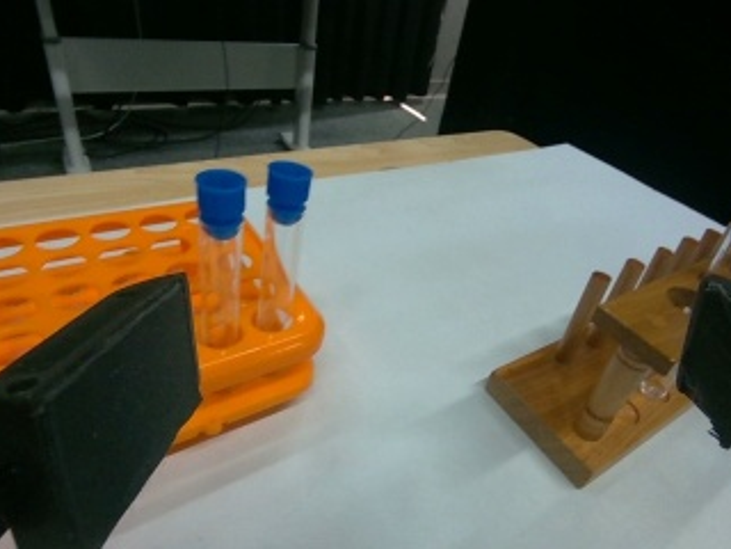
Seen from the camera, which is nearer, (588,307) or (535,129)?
(588,307)

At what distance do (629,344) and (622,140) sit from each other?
1.069 metres

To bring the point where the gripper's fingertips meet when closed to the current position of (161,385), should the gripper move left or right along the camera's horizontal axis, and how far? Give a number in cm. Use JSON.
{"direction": "left", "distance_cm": 4.7}

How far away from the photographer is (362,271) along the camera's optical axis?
336 mm

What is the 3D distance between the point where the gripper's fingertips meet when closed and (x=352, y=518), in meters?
0.129

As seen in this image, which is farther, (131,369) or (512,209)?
(512,209)

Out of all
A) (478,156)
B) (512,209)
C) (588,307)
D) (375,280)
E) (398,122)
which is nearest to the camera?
(588,307)

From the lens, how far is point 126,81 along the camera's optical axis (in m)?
1.494

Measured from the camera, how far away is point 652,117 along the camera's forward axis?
100.6cm

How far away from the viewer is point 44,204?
1.220 ft

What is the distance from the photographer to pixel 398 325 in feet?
0.971

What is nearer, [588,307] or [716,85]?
[588,307]

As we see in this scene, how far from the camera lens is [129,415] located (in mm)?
69

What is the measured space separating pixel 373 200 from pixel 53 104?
1.930 metres

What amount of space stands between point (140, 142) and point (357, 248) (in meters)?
1.664

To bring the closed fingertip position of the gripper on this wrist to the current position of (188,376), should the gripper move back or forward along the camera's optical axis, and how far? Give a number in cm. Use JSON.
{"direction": "back", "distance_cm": 2.8}

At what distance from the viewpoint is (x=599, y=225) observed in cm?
44.8

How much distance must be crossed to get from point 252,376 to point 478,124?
1479 mm

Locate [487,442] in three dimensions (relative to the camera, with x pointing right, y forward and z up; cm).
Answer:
(6.0, 23.8, -8.2)

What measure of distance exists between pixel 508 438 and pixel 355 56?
2.302 m

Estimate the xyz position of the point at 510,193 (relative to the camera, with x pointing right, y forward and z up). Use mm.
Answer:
(140, 472, 78)

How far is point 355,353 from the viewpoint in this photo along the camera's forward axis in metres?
0.273

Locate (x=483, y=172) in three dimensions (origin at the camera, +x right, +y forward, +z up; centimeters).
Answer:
(12.1, 50.2, 10.4)

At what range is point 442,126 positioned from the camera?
1595 millimetres

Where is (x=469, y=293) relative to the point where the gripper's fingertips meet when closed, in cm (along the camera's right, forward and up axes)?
(5.4, 22.0, -0.6)

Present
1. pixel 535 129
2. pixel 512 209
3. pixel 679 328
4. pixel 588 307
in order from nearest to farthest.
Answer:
pixel 679 328 → pixel 588 307 → pixel 512 209 → pixel 535 129

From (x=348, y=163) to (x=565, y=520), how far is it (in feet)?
1.277
